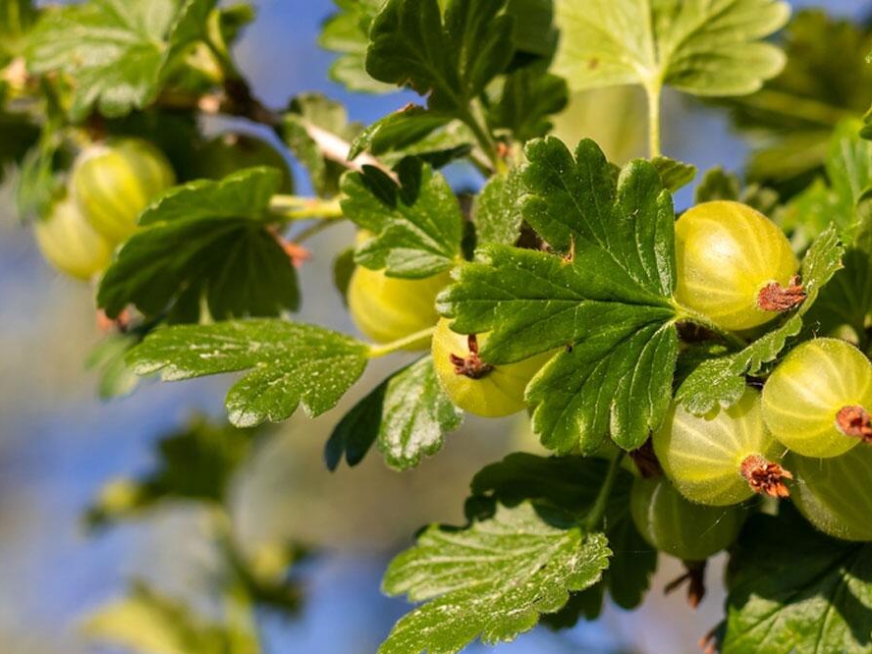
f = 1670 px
Input: check: width of the green leaf @ (582, 299) < 2 centimetres? (yes/no)
Output: No
